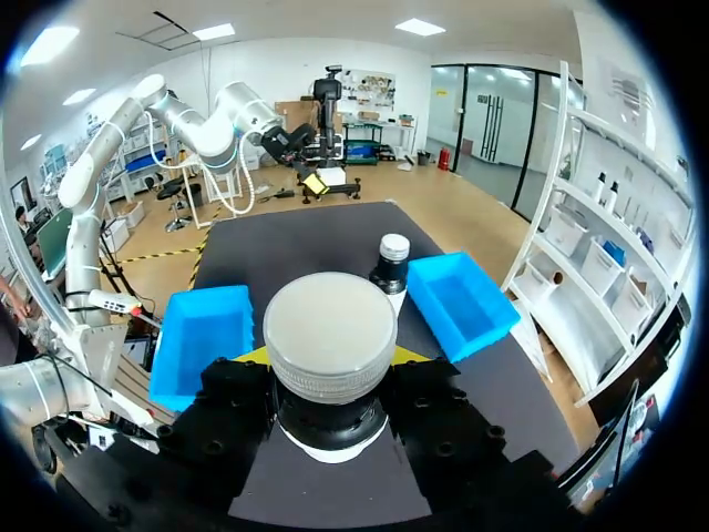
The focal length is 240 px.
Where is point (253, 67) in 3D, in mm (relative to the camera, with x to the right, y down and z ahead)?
(-1523, -3318, 2794)

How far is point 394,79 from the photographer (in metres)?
3.54

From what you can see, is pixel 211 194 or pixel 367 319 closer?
pixel 367 319

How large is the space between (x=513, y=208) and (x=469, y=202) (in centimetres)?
84.8

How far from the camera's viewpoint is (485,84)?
254.4 cm

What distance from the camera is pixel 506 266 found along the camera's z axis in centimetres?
183.0

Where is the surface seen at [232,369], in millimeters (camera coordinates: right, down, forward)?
(-43, 43, 77)

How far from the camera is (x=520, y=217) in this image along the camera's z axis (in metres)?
2.71

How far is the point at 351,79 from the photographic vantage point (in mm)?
3401

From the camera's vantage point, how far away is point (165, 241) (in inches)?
75.05

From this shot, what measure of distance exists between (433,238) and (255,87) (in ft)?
12.39

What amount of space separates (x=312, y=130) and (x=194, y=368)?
21.38 inches

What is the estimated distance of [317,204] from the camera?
2.55 metres

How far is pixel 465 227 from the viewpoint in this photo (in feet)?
7.70

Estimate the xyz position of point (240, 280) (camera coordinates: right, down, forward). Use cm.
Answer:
(-23.8, 5.0, 51.7)

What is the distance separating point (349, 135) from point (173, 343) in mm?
4346

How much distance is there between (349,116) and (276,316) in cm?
460.3

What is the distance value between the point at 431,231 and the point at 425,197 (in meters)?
0.85

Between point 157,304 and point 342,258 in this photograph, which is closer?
point 342,258

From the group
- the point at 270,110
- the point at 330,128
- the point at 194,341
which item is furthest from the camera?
the point at 330,128

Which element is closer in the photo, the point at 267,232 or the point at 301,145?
the point at 301,145

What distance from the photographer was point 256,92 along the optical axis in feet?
10.21

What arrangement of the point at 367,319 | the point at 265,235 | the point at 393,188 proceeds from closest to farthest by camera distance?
the point at 367,319, the point at 265,235, the point at 393,188
